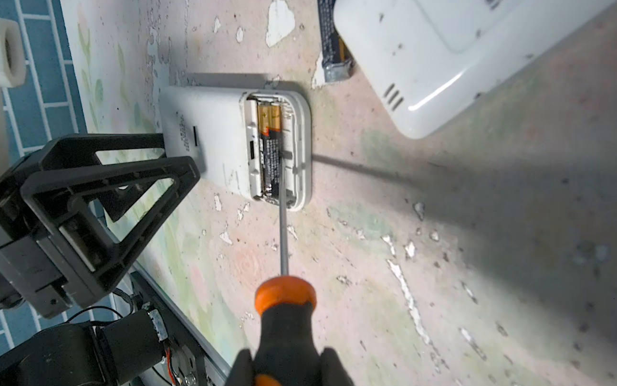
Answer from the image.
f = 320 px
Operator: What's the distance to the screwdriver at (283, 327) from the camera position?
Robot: ~9 centimeters
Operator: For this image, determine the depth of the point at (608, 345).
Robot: ~9 centimeters
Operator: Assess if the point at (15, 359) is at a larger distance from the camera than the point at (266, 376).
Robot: Yes
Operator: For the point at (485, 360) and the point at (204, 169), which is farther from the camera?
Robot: The point at (204, 169)
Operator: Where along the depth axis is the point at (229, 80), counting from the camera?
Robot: ~18 centimeters
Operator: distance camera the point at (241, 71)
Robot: ~17 centimeters
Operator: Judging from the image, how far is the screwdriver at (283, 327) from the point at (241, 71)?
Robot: ~13 centimeters
